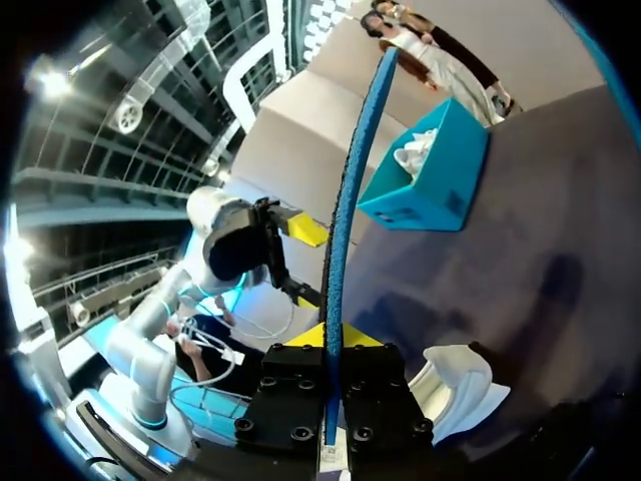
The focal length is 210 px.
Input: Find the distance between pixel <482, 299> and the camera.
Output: roughly 0.251 m
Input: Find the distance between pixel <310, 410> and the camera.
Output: roughly 0.054 m
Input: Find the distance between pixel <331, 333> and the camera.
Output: roughly 0.085 m
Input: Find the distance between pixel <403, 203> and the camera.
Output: roughly 0.430 m
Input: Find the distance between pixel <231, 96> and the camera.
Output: roughly 3.564 m
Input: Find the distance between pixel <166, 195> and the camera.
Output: roughly 4.248 m
